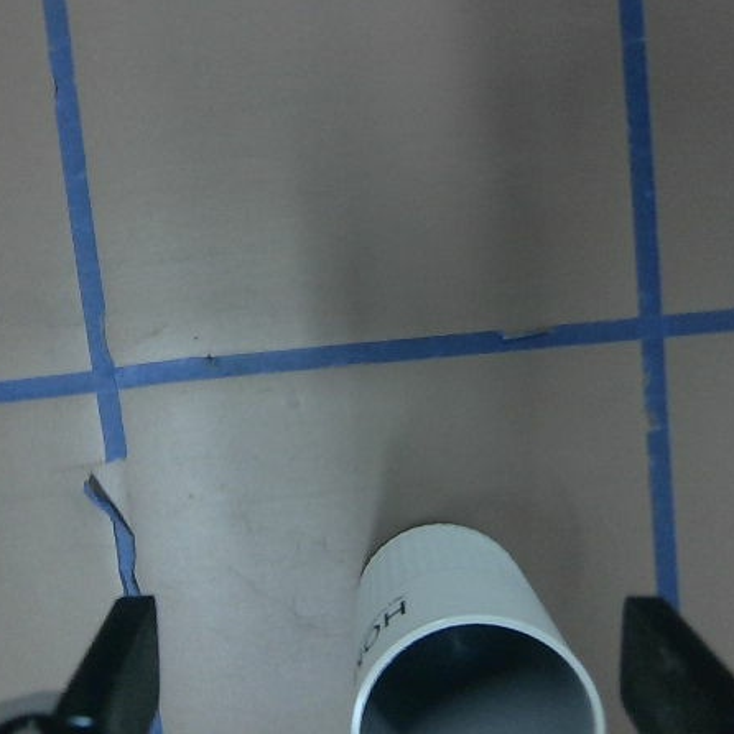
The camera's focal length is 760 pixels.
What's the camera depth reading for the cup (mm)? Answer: 259mm
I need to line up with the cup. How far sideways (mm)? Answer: 26mm right
